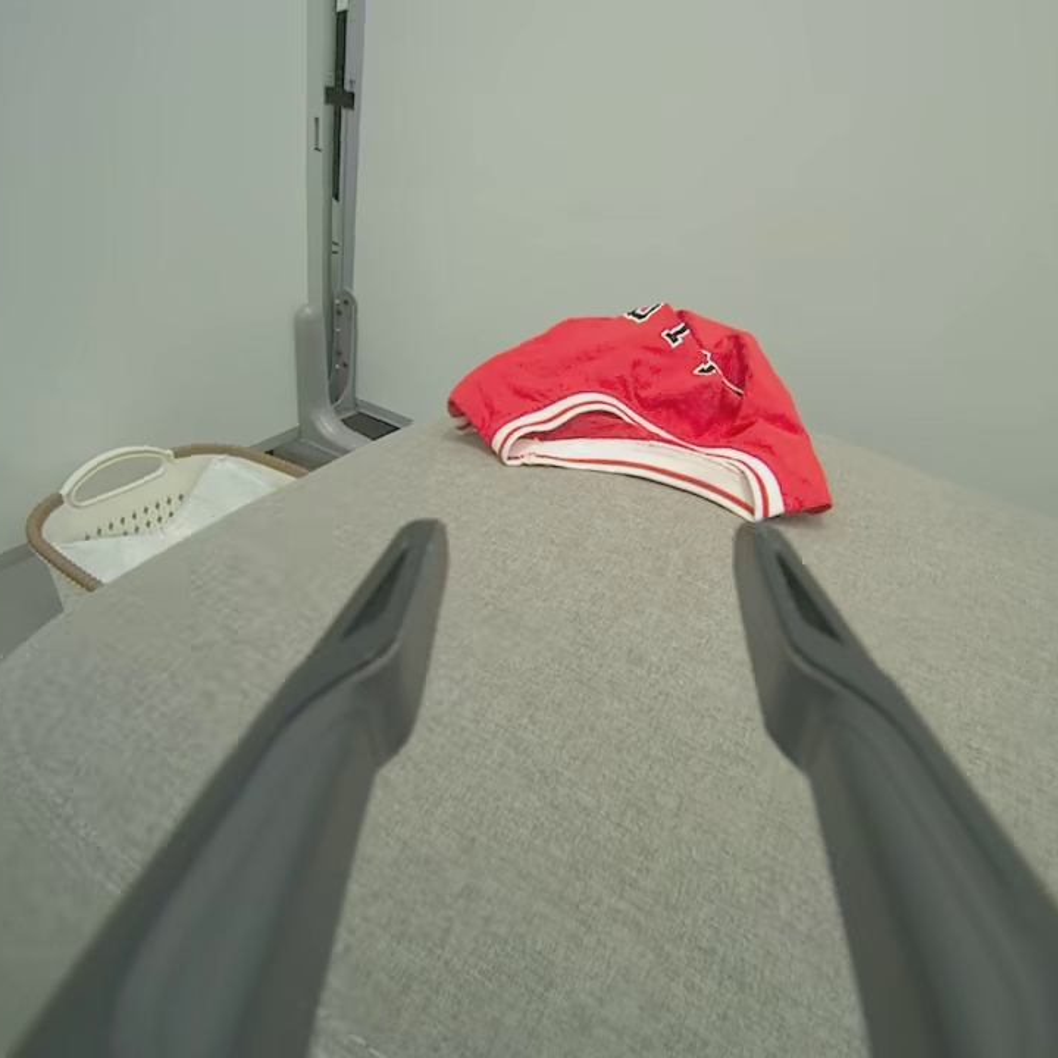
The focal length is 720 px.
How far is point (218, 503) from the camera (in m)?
0.764
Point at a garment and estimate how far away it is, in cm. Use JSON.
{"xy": [647, 403], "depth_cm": 45.2}
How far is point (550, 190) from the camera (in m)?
0.844
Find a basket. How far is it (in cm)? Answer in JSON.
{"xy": [134, 507], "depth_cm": 72.7}
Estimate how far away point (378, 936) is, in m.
0.204
